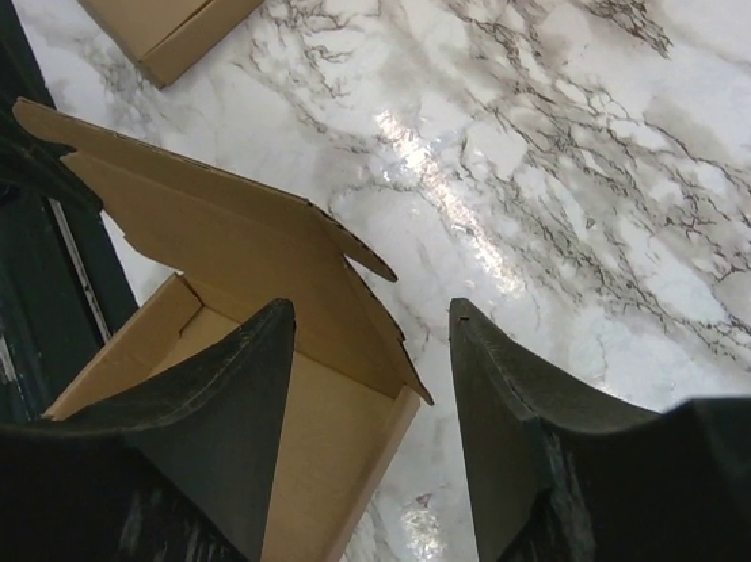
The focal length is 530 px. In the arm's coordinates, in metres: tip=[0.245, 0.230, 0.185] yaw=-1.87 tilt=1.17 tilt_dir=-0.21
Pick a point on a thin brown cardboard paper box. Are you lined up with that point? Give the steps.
Thin brown cardboard paper box: at (250, 244)
Spot straight below the gripper: (390, 323)
Error right in the image ≈ -0.046 m
Error up in the image ≈ 0.028 m
Image right, in the arm's axes = (cos(yaw), sin(yaw)) = (cos(-1.87), sin(-1.87)) = (-0.295, -0.956)
Image up, in the arm's axes = (-sin(yaw), cos(yaw)) = (0.956, -0.295)
Move = error right * image right + error up * image up = -0.046 * (-0.295, -0.956) + 0.028 * (0.956, -0.295) = (0.040, 0.036) m
New position = tip + move = (0.245, 0.230) + (0.040, 0.036) = (0.285, 0.266) m
Distance to move = sqrt(0.040^2 + 0.036^2) = 0.054 m
Lined up (within 0.02 m)? 0.054 >= 0.02, so no
